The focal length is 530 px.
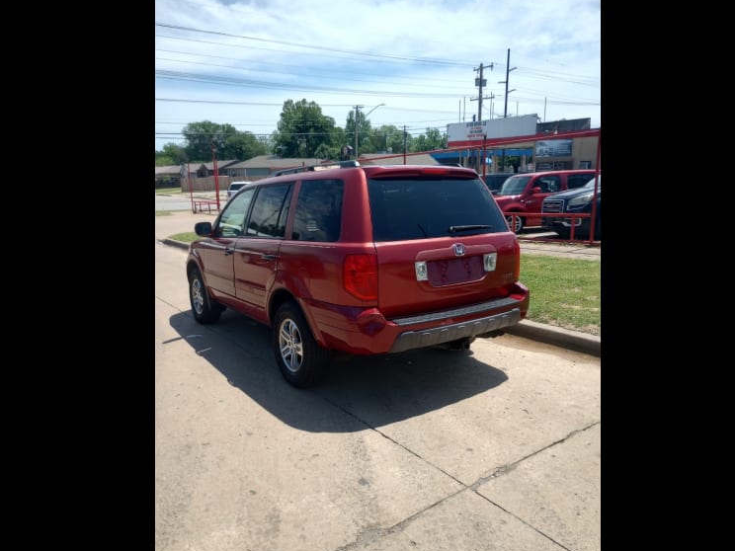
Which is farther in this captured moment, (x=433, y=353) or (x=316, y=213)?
(x=433, y=353)

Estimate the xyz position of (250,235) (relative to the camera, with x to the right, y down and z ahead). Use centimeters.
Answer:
(-119, -41, 541)

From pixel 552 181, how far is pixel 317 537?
46.8 feet

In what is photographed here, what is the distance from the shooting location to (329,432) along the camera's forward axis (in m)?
3.74

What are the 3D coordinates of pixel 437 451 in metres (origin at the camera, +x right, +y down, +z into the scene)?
(0.45, 1.15, 3.41)

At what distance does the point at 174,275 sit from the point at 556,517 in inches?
379

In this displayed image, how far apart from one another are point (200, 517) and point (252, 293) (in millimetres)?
2664

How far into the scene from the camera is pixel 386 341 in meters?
3.82

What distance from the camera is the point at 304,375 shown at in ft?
14.4

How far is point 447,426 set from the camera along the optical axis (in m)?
3.76

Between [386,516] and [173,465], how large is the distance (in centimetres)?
147

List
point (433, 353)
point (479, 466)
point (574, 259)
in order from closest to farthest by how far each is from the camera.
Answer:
point (479, 466) → point (433, 353) → point (574, 259)

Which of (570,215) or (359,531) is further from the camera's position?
(570,215)

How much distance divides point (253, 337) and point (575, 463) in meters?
4.05

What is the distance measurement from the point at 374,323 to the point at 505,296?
54.5 inches

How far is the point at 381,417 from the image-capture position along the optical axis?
3.95 meters

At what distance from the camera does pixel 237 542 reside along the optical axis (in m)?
2.62

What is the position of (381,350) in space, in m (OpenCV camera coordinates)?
(0.10, 0.54, 3.84)

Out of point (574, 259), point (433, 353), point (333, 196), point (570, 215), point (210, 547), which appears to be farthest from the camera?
point (570, 215)

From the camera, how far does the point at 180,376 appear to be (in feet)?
16.4

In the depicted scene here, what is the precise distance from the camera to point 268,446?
3.56m

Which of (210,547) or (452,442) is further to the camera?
(452,442)

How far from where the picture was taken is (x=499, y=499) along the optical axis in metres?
2.88
